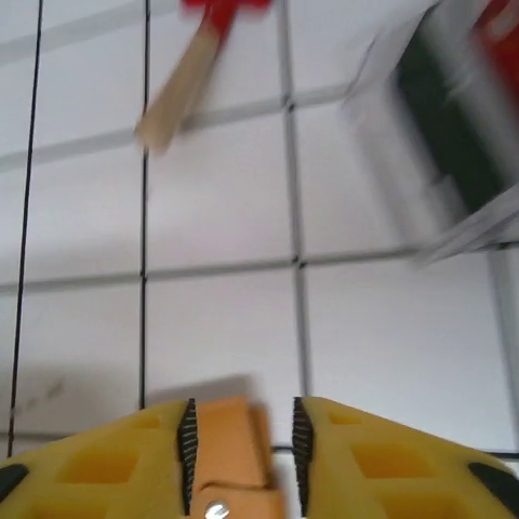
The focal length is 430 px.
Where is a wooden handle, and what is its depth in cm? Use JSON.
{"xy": [155, 130], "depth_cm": 23.8}
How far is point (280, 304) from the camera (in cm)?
24.2
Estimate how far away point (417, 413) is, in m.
0.210
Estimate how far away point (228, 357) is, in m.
0.246
